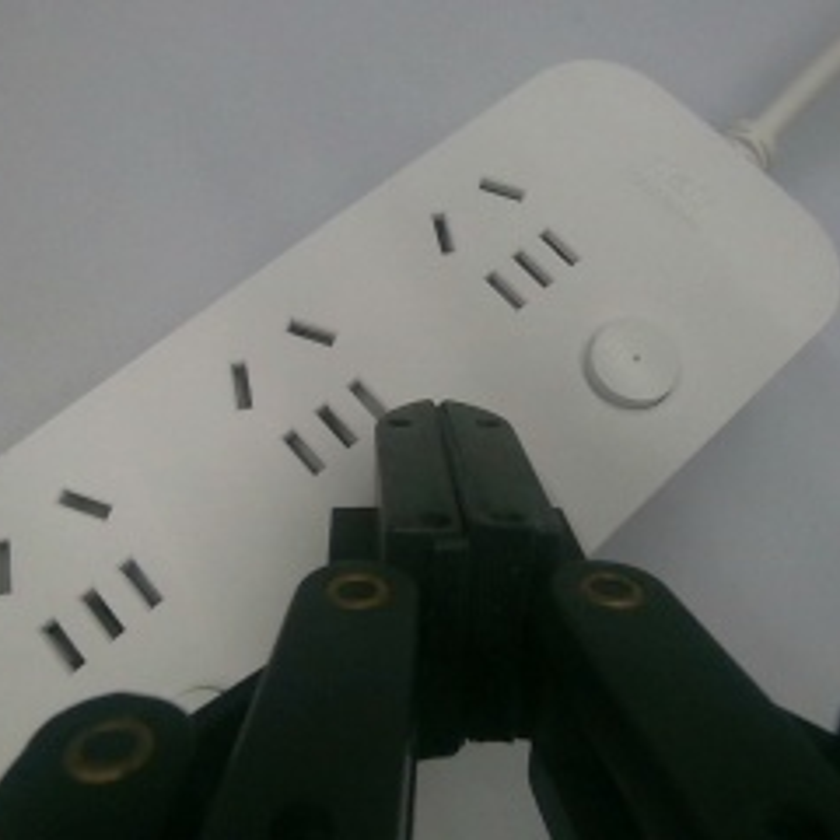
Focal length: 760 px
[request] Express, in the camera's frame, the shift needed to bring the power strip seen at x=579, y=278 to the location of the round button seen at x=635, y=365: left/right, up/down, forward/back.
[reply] right 0.3 in; down 0.6 in; back 0.2 in
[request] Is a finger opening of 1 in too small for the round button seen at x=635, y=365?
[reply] no
